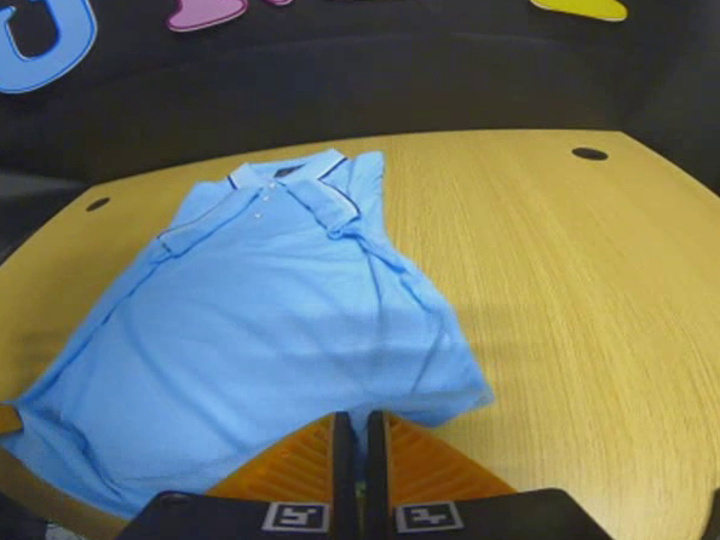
(1) Kindly provide the distance between the point at (299, 528) and the point at (245, 310). Measure in mm.
Solution: 240 millimeters
(2) How far would I have to move to get from the point at (595, 452) to the point at (428, 282) in a straight line (mm)?
Solution: 192 millimeters
(3) From the camera, how far is the point at (428, 282) (mm)?
Solution: 284 millimeters
(4) Looking at this photo, is the point at (370, 59) farther from the camera than the point at (299, 528)?
Solution: Yes
(5) Of the point at (245, 310) and the point at (559, 59), which is a longer way from the camera?
Solution: The point at (559, 59)
(6) Which lies at the greater depth: the point at (639, 373) or the point at (595, 452)?
Solution: The point at (639, 373)
